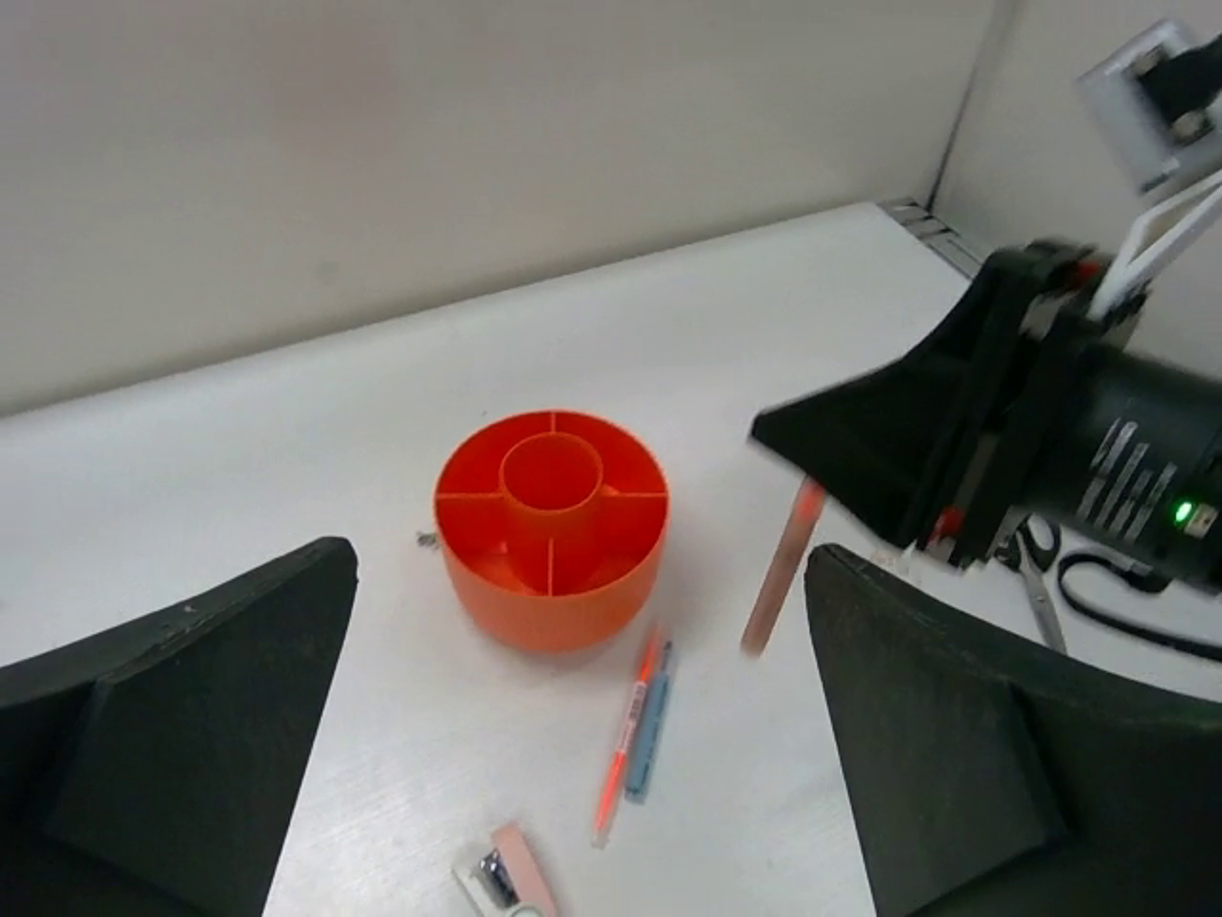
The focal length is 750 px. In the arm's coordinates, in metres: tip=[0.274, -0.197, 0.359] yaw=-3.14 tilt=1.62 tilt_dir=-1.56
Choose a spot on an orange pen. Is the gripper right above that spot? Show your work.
Orange pen: at (613, 788)
Where the gripper would land: below the picture
Offset right in the picture ≈ 0.028 m
Offset up in the picture ≈ 0.071 m
Picture right, in the arm's axes = (cos(yaw), sin(yaw)) = (cos(-3.14), sin(-3.14)) = (-1.000, -0.002)
Picture up, in the arm's axes = (-sin(yaw), cos(yaw)) = (0.002, -1.000)
Move = offset right × picture right + offset up × picture up = 0.028 × (-1.000, -0.002) + 0.071 × (0.002, -1.000) = (-0.028, -0.071) m
Goal = tip + move = (0.274, -0.197) + (-0.028, -0.071) = (0.246, -0.268) m
Length of the move = √((-0.028)² + (-0.071)²) = 0.076 m
Lined up (within 0.02 m)? 0.076 ≥ 0.02, so no
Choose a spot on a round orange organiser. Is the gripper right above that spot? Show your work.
Round orange organiser: at (537, 554)
Where the gripper would land: below the picture
Offset right in the picture ≈ -0.024 m
Offset up in the picture ≈ 0.185 m
Picture right, in the arm's axes = (cos(yaw), sin(yaw)) = (cos(-3.14), sin(-3.14)) = (-1.000, -0.002)
Picture up, in the arm's axes = (-sin(yaw), cos(yaw)) = (0.002, -1.000)
Move = offset right × picture right + offset up × picture up = -0.024 × (-1.000, -0.002) + 0.185 × (0.002, -1.000) = (0.024, -0.185) m
Goal = tip + move = (0.274, -0.197) + (0.024, -0.185) = (0.298, -0.382) m
Length of the move = √(0.024² + (-0.185)²) = 0.187 m
Lined up (within 0.02 m)? 0.187 ≥ 0.02, so no
